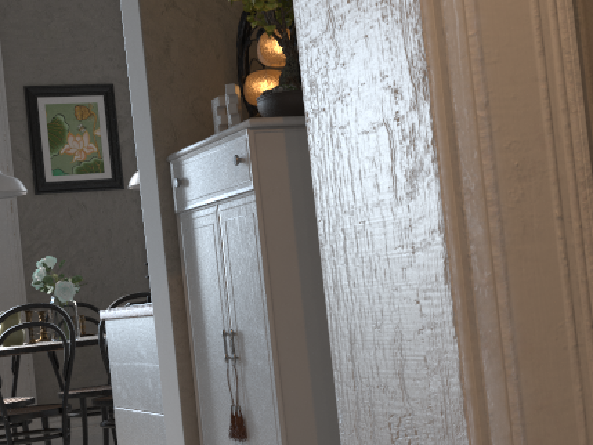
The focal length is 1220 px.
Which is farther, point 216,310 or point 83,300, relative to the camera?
point 83,300

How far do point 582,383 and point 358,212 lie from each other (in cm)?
40

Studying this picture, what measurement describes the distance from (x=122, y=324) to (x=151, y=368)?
12.7 inches

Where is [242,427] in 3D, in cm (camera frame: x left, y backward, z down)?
(14, -328, 55)

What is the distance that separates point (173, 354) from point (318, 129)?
6.35 ft

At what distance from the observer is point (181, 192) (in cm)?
359

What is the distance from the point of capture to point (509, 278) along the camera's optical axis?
153 centimetres

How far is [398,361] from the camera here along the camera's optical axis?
166 centimetres

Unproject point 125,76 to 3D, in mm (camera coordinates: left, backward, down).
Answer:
(1001, -7193, -851)

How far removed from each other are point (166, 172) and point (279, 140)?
0.65m

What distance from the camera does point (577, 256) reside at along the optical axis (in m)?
1.57

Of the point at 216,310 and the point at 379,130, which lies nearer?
the point at 379,130

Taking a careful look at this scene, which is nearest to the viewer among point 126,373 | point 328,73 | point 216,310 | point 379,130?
point 379,130

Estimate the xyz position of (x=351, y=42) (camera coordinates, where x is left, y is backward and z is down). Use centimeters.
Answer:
(-8, -171, -25)

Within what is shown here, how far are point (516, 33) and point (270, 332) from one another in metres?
1.62

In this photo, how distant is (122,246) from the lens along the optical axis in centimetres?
709

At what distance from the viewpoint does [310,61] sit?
1839 mm

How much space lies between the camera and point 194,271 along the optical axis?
11.7ft

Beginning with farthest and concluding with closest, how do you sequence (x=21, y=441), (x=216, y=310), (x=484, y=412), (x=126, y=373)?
(x=21, y=441) → (x=126, y=373) → (x=216, y=310) → (x=484, y=412)

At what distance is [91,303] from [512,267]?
566 centimetres

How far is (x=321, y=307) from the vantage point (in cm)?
313

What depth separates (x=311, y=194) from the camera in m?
3.14

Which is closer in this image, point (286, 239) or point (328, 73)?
point (328, 73)
